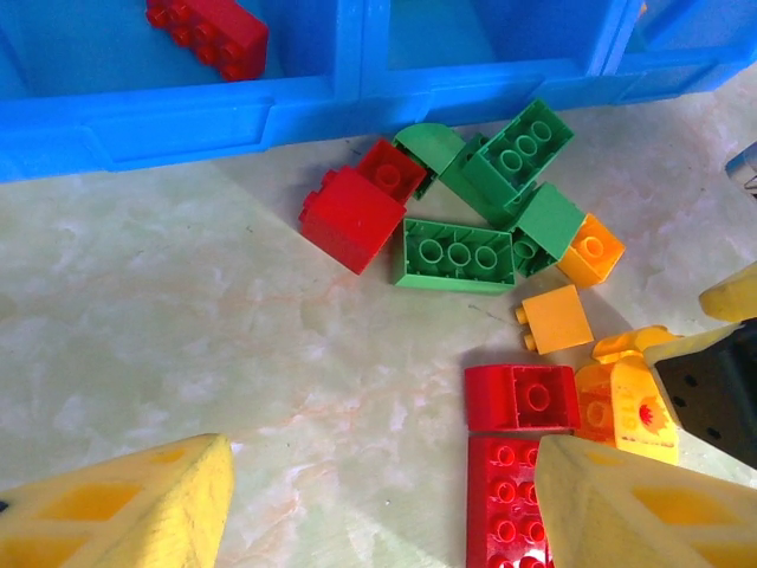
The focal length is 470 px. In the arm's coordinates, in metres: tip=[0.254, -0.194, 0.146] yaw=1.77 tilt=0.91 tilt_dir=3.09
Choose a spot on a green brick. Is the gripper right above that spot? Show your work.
Green brick: pixel (511, 160)
Going straight down, the gripper lands at: (297, 443)
Gap right in the picture ≈ 0.099 m
Gap up in the picture ≈ 0.147 m
Picture right, in the arm's axes = (cos(yaw), sin(yaw)) = (cos(1.77), sin(1.77)) = (-0.198, 0.980)
Picture up, in the arm's axes = (-sin(yaw), cos(yaw)) = (-0.980, -0.198)
Move = gap right * picture right + gap up * picture up = 0.099 * (-0.198, 0.980) + 0.147 * (-0.980, -0.198) = (-0.164, 0.068) m
New position = tip + move = (0.254, -0.194) + (-0.164, 0.068) = (0.090, -0.126) m
Distance to move = sqrt((-0.164)^2 + 0.068^2) = 0.178 m
Lined up (within 0.02 m)? 0.178 >= 0.02, so no
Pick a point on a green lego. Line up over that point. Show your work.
Green lego: pixel (434, 255)
Going straight down, the gripper lands at: (297, 443)
Gap right in the picture ≈ 0.062 m
Gap up in the picture ≈ 0.095 m
Picture right, in the arm's axes = (cos(yaw), sin(yaw)) = (cos(1.77), sin(1.77)) = (-0.198, 0.980)
Picture up, in the arm's axes = (-sin(yaw), cos(yaw)) = (-0.980, -0.198)
Move = gap right * picture right + gap up * picture up = 0.062 * (-0.198, 0.980) + 0.095 * (-0.980, -0.198) = (-0.105, 0.042) m
New position = tip + move = (0.254, -0.194) + (-0.105, 0.042) = (0.149, -0.152) m
Distance to move = sqrt((-0.105)^2 + 0.042^2) = 0.113 m
Lined up before the move (within 0.02 m)? 0.113 >= 0.02, so no
